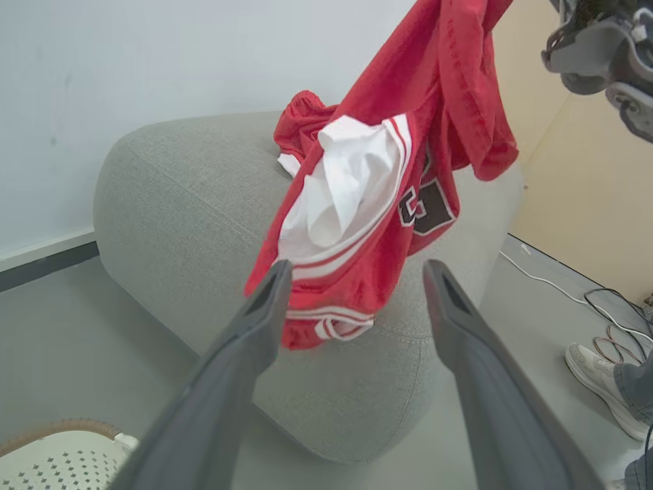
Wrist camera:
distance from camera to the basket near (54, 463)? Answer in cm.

The basket near (54, 463) sits about 35.2 centimetres away.

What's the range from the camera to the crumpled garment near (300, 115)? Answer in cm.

Roughly 46.1 centimetres from the viewpoint.

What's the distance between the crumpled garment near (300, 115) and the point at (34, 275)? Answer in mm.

approx 570 millimetres

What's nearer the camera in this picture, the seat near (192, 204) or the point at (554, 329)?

The seat near (192, 204) is closest.

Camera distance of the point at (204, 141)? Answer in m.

About 0.484 metres.

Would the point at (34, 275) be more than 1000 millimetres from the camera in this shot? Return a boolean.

false

